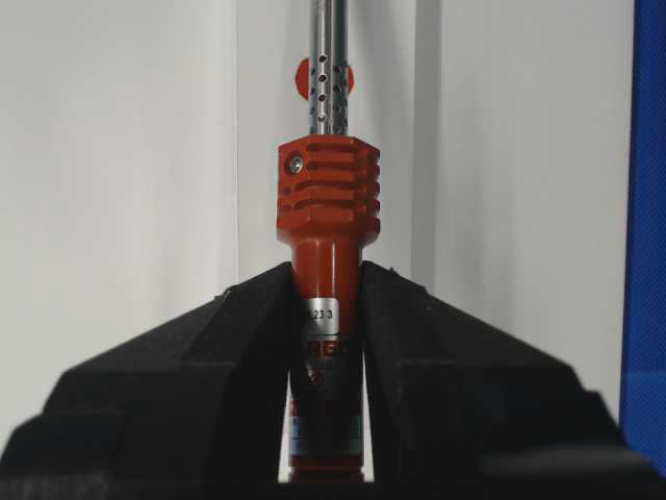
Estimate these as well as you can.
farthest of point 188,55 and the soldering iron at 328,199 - point 188,55
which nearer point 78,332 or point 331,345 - point 331,345
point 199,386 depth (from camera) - 76mm
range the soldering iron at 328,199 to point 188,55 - 95mm
